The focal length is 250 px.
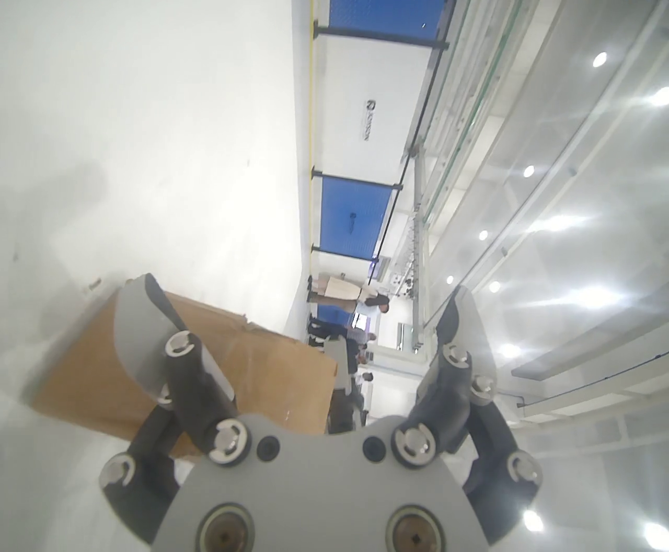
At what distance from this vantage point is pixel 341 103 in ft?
8.400

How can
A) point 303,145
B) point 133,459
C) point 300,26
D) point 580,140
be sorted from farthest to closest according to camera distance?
point 580,140 > point 303,145 > point 300,26 > point 133,459

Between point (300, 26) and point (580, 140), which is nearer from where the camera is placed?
point (300, 26)

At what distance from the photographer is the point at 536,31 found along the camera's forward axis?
10.625ft

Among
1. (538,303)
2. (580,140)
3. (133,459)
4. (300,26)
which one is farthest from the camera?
(538,303)

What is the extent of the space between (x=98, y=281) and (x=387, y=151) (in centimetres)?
312.8

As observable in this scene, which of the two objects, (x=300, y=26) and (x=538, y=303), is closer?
(x=300, y=26)

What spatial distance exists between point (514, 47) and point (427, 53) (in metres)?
2.724

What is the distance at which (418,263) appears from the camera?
622.3 centimetres

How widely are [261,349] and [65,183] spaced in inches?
5.02

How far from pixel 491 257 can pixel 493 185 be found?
141.8 cm

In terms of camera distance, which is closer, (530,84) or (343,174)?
(343,174)

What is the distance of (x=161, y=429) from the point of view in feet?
0.251

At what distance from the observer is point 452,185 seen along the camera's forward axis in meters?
5.221

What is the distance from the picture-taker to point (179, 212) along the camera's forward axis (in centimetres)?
19.5

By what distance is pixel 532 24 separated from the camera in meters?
3.196

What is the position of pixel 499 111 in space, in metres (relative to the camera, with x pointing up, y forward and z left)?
(2.930, 4.235, -3.117)

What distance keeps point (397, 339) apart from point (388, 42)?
20.098ft

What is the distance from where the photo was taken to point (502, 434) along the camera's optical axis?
0.243ft

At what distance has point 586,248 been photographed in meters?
3.457

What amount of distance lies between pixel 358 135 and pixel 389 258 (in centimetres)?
395.1

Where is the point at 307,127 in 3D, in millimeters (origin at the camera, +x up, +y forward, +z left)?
(1602, 2671, 193)

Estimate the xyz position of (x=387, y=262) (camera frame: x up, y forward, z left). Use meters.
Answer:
(0.334, 6.416, -1.603)
